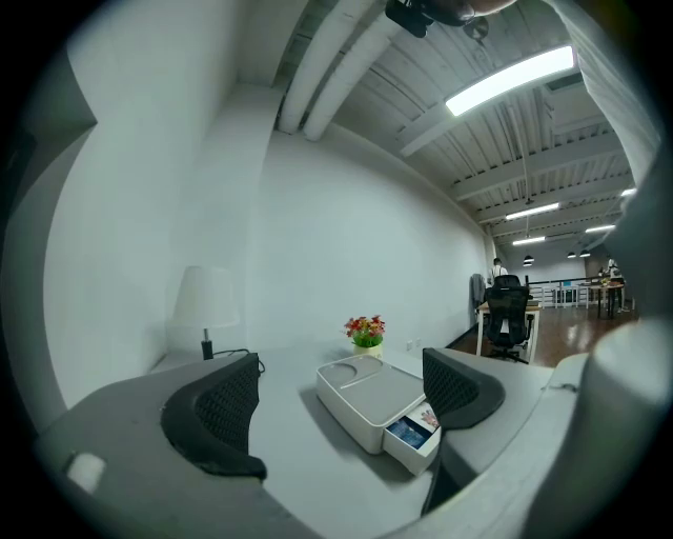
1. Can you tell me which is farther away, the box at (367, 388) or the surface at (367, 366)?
The surface at (367, 366)
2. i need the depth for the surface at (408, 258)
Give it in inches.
66 inches
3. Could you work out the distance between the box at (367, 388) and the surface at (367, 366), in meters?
0.10 meters
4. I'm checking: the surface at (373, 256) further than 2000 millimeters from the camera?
No
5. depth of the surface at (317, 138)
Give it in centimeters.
118 centimeters
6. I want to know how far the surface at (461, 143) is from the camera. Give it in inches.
61 inches
